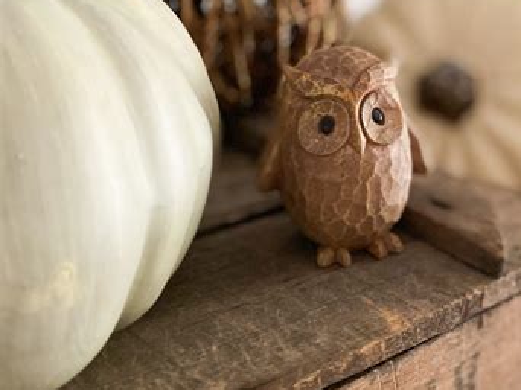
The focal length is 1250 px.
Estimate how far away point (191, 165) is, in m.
0.58
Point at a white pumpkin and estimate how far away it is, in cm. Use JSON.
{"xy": [497, 81], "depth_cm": 87.5}
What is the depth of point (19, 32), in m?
0.53
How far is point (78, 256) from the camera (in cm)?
53.2
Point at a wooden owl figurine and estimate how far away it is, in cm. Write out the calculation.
Location: (342, 153)
Endpoints: (334, 47), (349, 264)
Span in pixels = sqrt((349 - 334)^2 + (264 - 47)^2) = 218 px
Actual span: about 10.7 cm
Depth = focal length * actual span / span in pixels = 1250 * 10.7 / 218 = 61.4 cm
